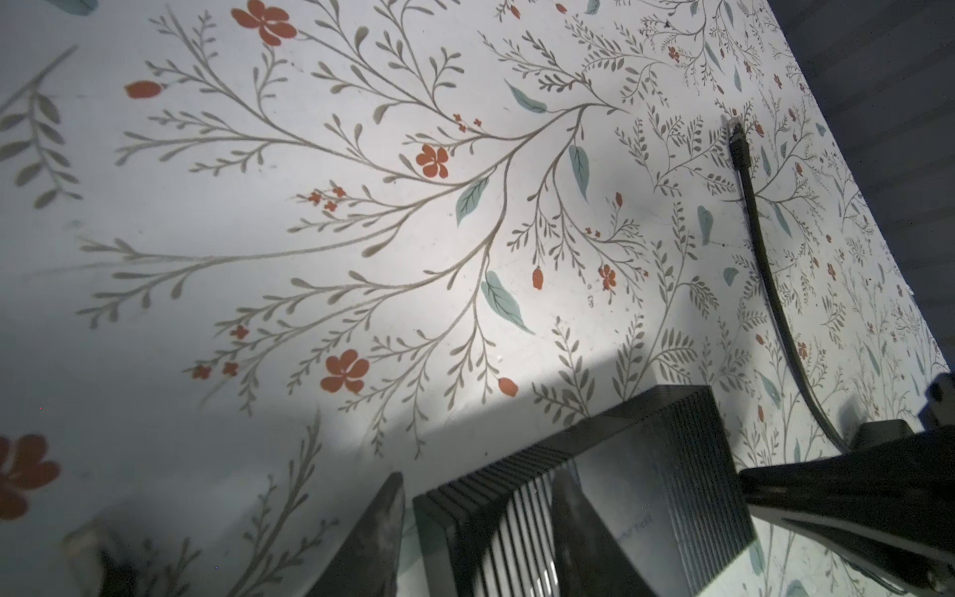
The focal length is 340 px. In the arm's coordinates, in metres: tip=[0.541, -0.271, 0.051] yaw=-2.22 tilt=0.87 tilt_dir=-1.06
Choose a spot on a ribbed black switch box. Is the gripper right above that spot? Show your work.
Ribbed black switch box: at (648, 456)
Where the gripper would land: (444, 478)
Offset right in the picture ≈ 0.075 m
Offset up in the picture ≈ 0.004 m
Picture right, in the arm's axes = (cos(yaw), sin(yaw)) = (cos(-2.22), sin(-2.22)) = (-0.605, -0.797)
Picture up, in the arm's axes = (-sin(yaw), cos(yaw)) = (0.797, -0.605)
Move = offset right × picture right + offset up × picture up = 0.075 × (-0.605, -0.797) + 0.004 × (0.797, -0.605) = (-0.042, -0.062) m
New position = tip + move = (0.541, -0.271) + (-0.042, -0.062) = (0.499, -0.333) m
Length of the move = √((-0.042)² + (-0.062)²) = 0.075 m
Lined up (within 0.02 m)? 0.075 ≥ 0.02, so no
